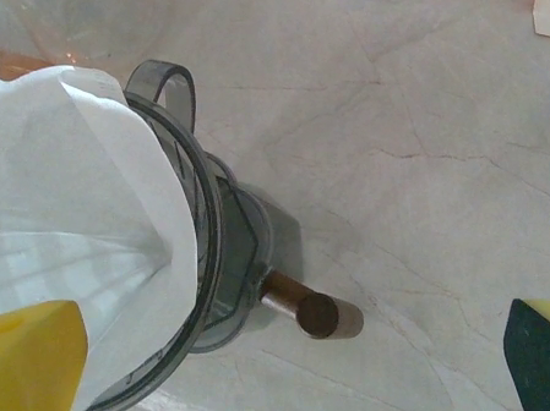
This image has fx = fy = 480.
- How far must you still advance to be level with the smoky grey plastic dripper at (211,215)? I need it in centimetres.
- Around 5.3 centimetres forward.
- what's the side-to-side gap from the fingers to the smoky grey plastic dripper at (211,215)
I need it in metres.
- Roughly 0.025 metres to the left for the smoky grey plastic dripper at (211,215).
